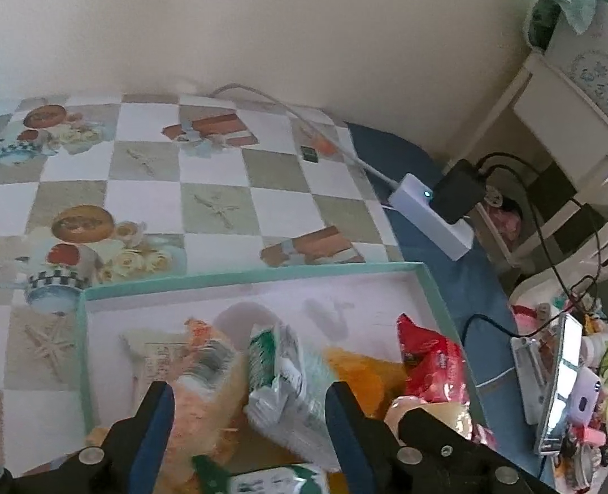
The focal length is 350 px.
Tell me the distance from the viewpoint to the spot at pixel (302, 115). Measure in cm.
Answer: 44 centimetres
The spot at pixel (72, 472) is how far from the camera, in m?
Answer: 0.05 metres
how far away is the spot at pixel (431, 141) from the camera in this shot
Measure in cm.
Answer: 58 centimetres
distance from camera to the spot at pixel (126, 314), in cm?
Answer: 21 centimetres
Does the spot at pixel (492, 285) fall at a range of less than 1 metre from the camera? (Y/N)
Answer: Y
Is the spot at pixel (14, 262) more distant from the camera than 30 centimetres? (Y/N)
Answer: N
